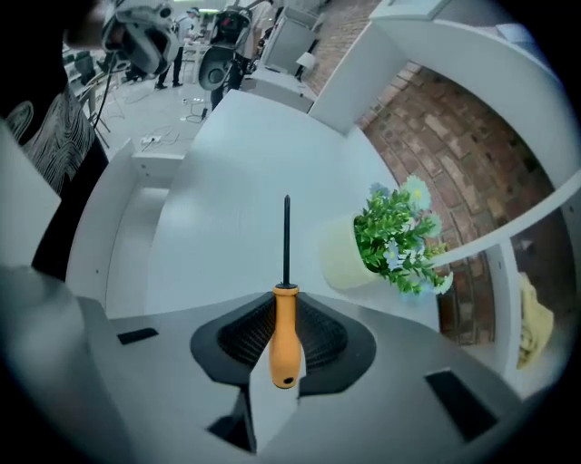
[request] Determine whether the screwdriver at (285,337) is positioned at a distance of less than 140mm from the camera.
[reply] yes
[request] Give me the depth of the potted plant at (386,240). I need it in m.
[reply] 0.148m
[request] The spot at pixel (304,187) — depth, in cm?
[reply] 30.2cm
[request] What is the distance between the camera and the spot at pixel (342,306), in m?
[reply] 0.211m
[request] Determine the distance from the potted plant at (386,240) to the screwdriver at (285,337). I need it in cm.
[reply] 15.4cm
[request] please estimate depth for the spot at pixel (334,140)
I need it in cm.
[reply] 51.8cm
